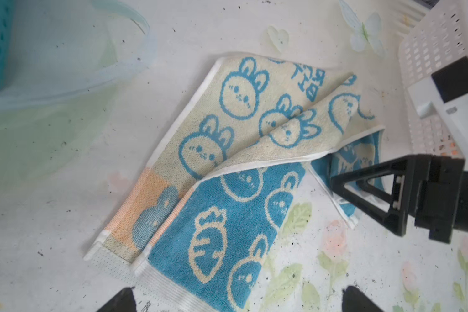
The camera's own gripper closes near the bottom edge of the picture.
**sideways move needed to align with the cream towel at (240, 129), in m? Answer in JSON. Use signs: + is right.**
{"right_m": 0.003}

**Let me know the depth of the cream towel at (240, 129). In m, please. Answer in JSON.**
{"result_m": 0.240}

